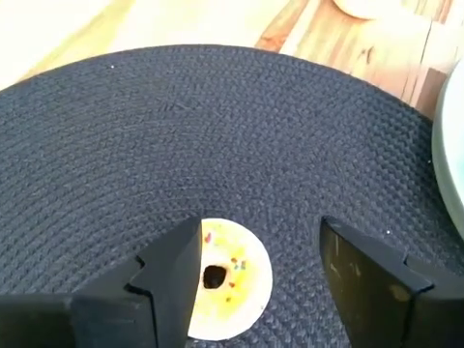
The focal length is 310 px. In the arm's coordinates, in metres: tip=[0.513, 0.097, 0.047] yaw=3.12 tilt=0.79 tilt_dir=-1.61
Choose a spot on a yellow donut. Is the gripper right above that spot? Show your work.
Yellow donut: pixel (224, 276)
Going straight down, the gripper lands at: (257, 244)
Offset right in the picture: about -0.013 m
Offset up in the picture: about -0.012 m
Picture right, in the arm's axes = (cos(yaw), sin(yaw)) = (cos(3.12), sin(3.12)) = (-1.000, 0.022)
Picture up, in the arm's axes = (-sin(yaw), cos(yaw)) = (-0.022, -1.000)
Move = offset right * picture right + offset up * picture up = -0.013 * (-1.000, 0.022) + (-0.012) * (-0.022, -1.000) = (0.013, 0.012) m
Goal = tip + move = (0.513, 0.097) + (0.013, 0.012) = (0.526, 0.109) m
Distance to move = sqrt(0.013^2 + 0.012^2) = 0.018 m
Lined up (within 0.02 m)? 0.018 < 0.02, so yes
